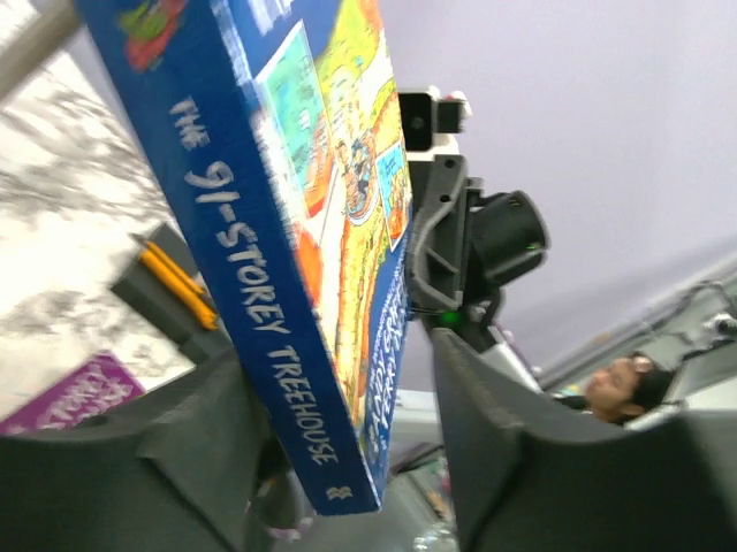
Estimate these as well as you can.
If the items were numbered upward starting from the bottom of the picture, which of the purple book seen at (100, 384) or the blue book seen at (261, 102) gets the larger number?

the blue book

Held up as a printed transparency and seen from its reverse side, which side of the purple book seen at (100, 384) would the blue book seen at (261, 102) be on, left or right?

left

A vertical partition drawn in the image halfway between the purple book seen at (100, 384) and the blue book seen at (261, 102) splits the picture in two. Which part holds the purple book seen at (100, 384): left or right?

left

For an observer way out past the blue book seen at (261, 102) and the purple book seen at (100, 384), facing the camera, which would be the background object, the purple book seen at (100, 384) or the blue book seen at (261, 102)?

the blue book

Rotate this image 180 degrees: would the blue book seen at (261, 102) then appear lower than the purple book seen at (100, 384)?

yes

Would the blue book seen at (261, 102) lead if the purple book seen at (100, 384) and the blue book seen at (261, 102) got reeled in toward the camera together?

yes

